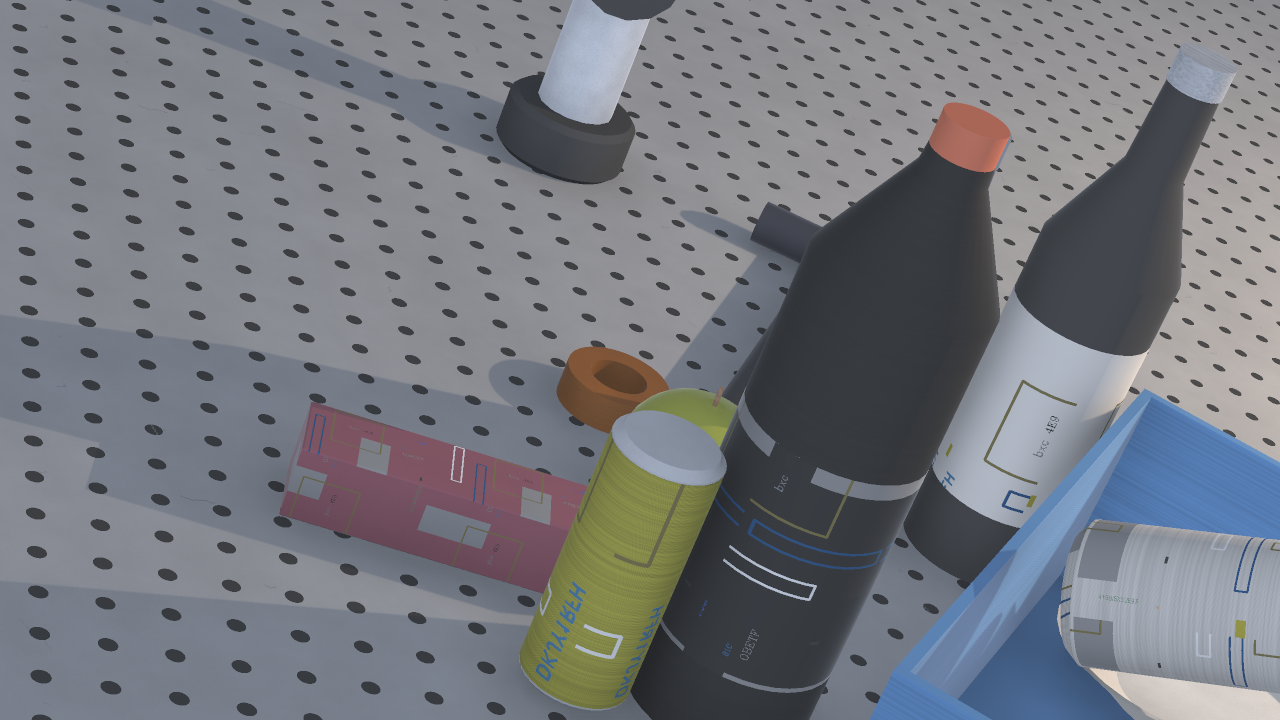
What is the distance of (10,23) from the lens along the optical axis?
66.39 inches

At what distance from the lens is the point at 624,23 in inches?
68.32

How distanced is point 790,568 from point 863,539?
34 millimetres

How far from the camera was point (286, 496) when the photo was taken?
4.396ft

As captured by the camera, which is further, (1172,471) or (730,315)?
(730,315)

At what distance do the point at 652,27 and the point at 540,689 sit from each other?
2.766ft

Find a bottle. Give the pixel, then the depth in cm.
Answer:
[834, 437], 122.6 cm

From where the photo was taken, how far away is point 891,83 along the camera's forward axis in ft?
6.934

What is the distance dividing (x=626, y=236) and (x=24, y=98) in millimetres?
364

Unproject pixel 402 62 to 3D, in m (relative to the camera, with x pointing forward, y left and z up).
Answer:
(1.836, 0.151, 0.189)

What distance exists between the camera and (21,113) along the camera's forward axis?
5.235 feet

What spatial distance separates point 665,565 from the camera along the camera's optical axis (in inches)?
49.54

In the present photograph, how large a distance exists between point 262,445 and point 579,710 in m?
0.216

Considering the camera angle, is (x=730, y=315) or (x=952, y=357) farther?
(x=730, y=315)

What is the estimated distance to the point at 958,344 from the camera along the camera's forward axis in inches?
47.65

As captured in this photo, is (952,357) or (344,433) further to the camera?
(344,433)

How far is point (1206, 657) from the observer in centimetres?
126.4

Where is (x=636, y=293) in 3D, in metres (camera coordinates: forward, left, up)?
(1.673, 0.002, 0.038)

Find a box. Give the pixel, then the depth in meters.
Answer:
(429, 498), 1.341 meters
